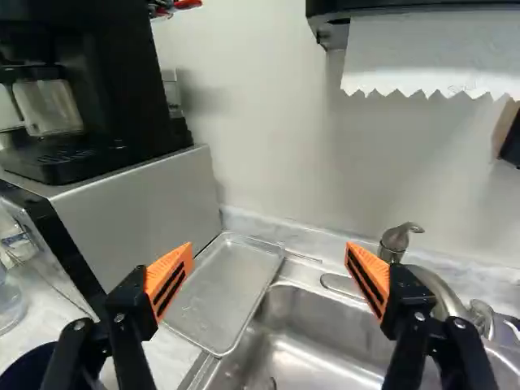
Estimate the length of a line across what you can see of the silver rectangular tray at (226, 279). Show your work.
Real size ≈ 32.2 cm
Edge pixels: (192, 342), (250, 238)
Size in the image = √((250 - 192)² + (342 - 238)²) = 119 px
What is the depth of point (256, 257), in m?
0.598
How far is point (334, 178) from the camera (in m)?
0.499
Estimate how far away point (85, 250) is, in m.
0.303
